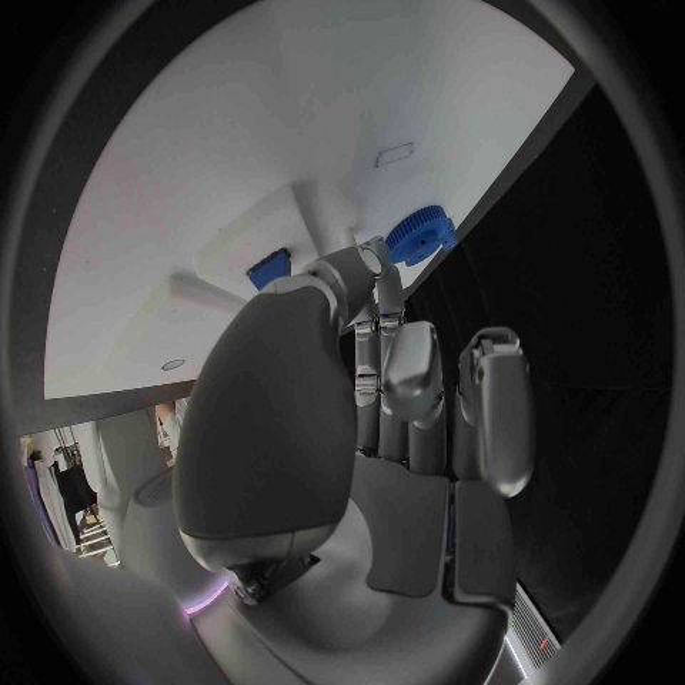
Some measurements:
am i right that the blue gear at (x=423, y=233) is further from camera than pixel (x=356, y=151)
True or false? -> true
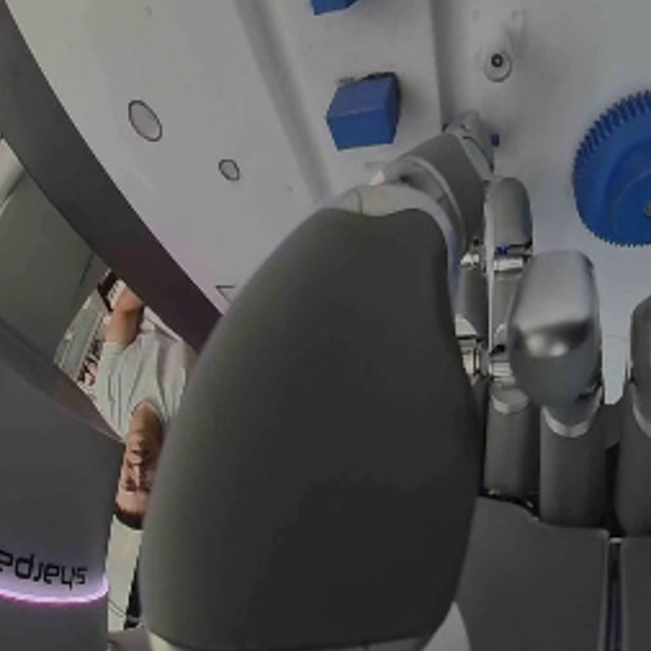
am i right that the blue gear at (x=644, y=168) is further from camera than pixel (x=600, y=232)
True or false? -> false
